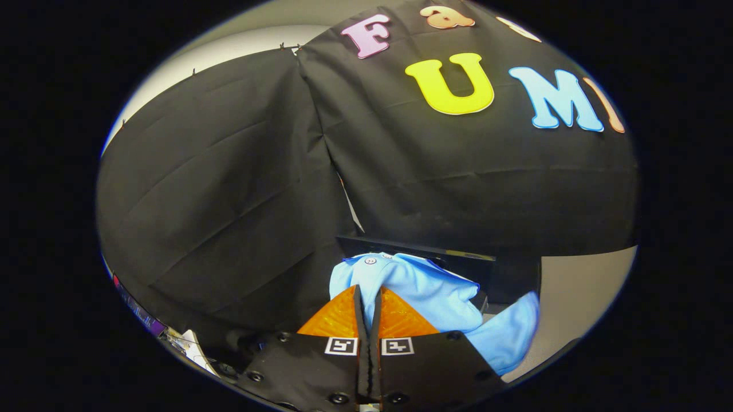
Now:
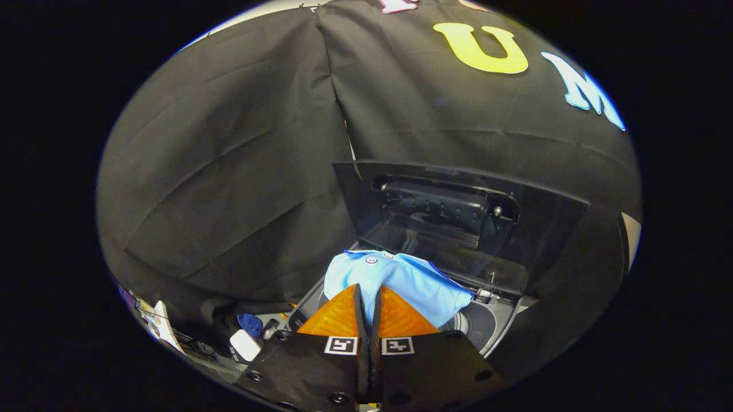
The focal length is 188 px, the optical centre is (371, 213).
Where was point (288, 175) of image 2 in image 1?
[299, 230]
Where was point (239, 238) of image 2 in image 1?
[262, 282]
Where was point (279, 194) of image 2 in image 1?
[293, 245]
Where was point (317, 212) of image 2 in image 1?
[326, 258]
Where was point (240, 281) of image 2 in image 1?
[263, 317]
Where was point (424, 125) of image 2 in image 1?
[407, 179]
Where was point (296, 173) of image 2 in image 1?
[306, 228]
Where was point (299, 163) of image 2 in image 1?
[307, 220]
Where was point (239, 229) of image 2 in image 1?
[262, 275]
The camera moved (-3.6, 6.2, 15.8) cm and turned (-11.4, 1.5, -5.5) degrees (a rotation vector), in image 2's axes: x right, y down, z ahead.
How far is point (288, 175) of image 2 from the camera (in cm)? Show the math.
In image 1: (299, 230)
Lens distortion: too large to triangulate
Estimated depth ≈ 67.7 cm
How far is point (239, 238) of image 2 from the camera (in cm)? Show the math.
In image 1: (262, 282)
Lens distortion: too large to triangulate
Estimated depth ≈ 62.8 cm
